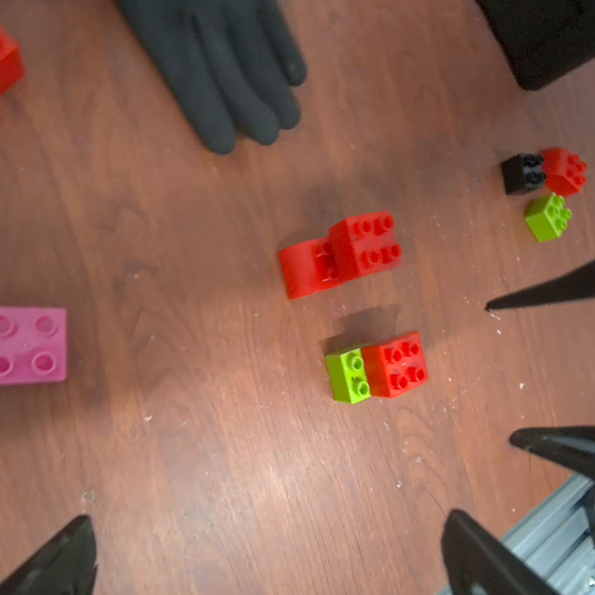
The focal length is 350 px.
Which of the glove or the pink brick at pixel column 23, row 350 leaves more empty space between itself and the top of the image?
the pink brick
Assuming identical actual sizes, which would cover more pixels: the lime green brick at pixel column 548, row 216 or the glove?
the glove
Reading this image like a line of English text, which would you reach first, the glove or the pink brick at pixel column 23, row 350?
the pink brick
If this image had been mistakenly mirrored left-to-right, on which side of the lime green brick at pixel column 548, row 216 would the pink brick at pixel column 23, row 350 appear, left or right?
right
With only the camera's flash as light, would the lime green brick at pixel column 548, row 216 receive more flash light than the pink brick at pixel column 23, row 350?
no
If the screen darkens row by row starting at the bottom, which of the glove or the lime green brick at pixel column 548, row 216 goes dark first?
the lime green brick
